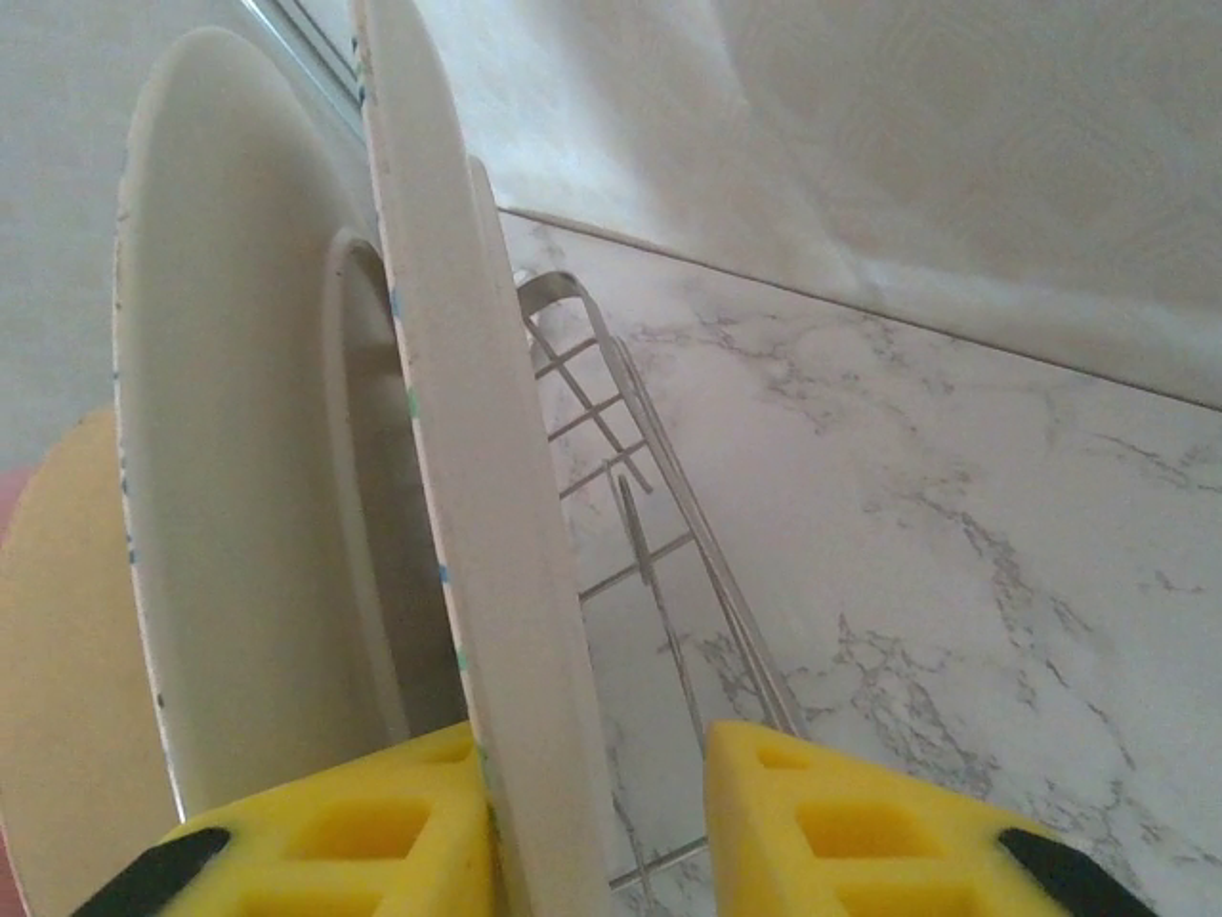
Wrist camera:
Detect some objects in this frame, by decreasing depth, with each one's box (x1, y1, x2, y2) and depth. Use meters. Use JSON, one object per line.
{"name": "metal wire dish rack", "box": [517, 271, 806, 913], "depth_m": 0.392}
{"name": "round tan board", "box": [0, 409, 178, 915], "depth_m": 0.131}

